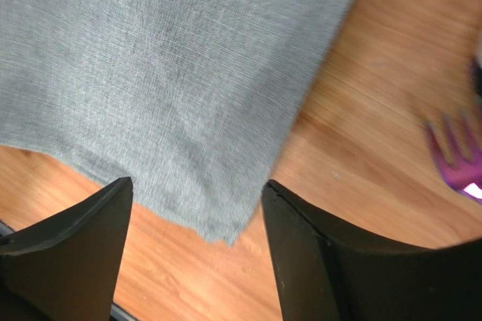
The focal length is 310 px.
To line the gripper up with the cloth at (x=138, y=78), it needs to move 0.037 metres left.
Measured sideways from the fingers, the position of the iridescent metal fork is 0.139 metres right.
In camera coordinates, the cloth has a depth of 0.198 metres.
